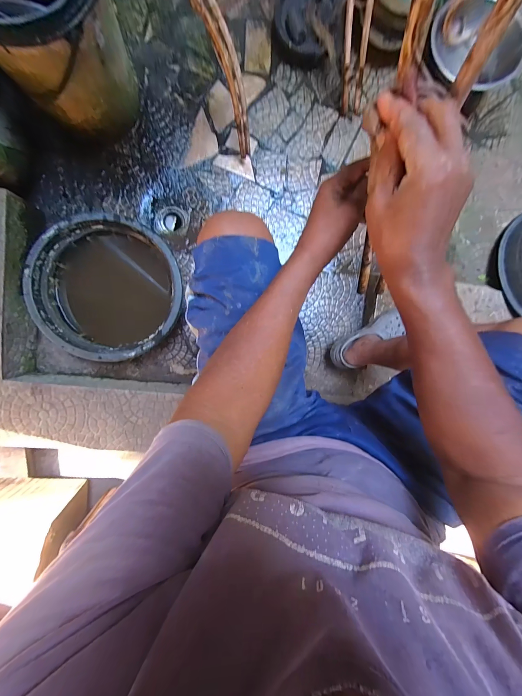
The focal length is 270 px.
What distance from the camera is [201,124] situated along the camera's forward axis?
81.0cm

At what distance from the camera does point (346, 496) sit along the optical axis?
0.946 ft

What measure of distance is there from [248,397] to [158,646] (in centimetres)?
19.8

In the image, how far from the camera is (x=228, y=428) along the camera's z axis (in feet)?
0.962

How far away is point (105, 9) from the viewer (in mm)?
524

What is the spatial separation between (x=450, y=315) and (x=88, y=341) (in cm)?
80.2

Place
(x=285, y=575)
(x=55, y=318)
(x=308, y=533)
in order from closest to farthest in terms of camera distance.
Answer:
(x=285, y=575) < (x=308, y=533) < (x=55, y=318)

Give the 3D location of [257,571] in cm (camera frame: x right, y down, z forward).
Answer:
(-0.2, 15.0, 18.3)

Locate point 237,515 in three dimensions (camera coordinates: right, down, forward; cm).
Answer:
(-1.9, 13.2, 21.4)

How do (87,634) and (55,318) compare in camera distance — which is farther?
(55,318)

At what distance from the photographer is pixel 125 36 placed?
2.464 ft

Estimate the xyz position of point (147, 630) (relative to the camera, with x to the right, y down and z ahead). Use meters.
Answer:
(-0.058, 0.144, 0.139)

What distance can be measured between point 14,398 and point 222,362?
27.81 inches

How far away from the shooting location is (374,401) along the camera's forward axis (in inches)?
19.70

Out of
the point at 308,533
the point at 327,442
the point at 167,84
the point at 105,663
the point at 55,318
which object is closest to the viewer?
the point at 105,663

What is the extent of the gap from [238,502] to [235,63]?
2.992 feet

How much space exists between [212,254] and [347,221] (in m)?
0.177

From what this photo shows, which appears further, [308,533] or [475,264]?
[475,264]

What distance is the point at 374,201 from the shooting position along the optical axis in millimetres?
255

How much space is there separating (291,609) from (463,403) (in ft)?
0.759

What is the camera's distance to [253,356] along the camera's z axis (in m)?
0.310

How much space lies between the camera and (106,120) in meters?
0.685
